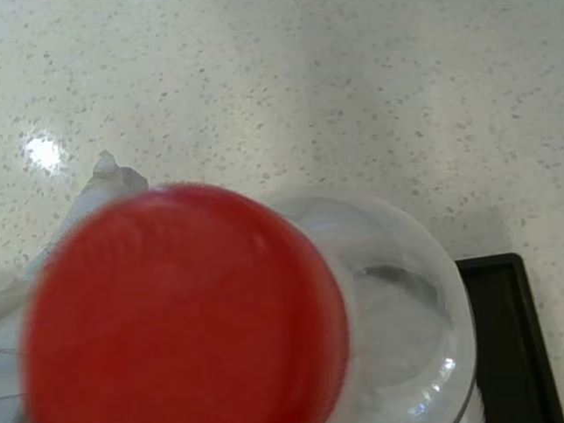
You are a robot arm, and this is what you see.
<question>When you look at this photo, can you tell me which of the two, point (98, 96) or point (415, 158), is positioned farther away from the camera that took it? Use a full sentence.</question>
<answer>In this photo, of point (98, 96) and point (415, 158), the more distant one is point (98, 96).</answer>
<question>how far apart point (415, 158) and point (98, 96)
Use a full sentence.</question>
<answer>The actual distance between point (415, 158) and point (98, 96) is close to 19.2 centimetres.</answer>
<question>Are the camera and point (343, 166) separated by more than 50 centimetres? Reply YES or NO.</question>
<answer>NO</answer>
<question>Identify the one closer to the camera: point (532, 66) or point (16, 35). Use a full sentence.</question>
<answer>In the depth comparison of point (532, 66) and point (16, 35), the closer one is point (532, 66).</answer>
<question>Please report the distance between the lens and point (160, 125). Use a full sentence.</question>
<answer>The camera sees point (160, 125) at a depth of 33.3 centimetres.</answer>
